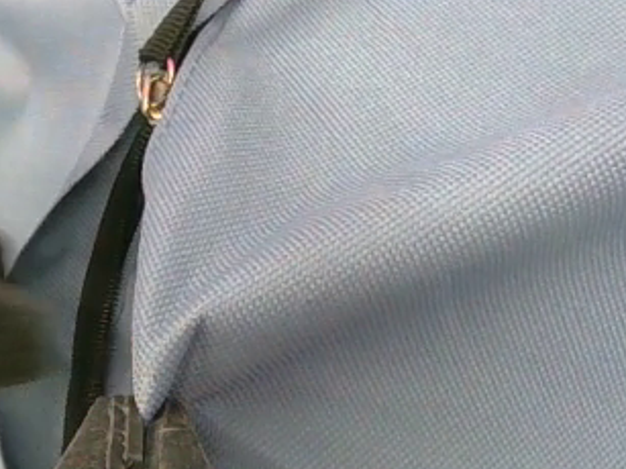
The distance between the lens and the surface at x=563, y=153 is 6.2 inches.
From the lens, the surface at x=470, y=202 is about 6.2 inches away.
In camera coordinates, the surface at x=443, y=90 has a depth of 7.1 inches.
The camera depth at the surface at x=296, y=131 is 7.0 inches.
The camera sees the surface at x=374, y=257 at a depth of 6.2 inches.
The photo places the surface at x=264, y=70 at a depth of 7.3 inches.
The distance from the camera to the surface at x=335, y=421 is 6.4 inches.
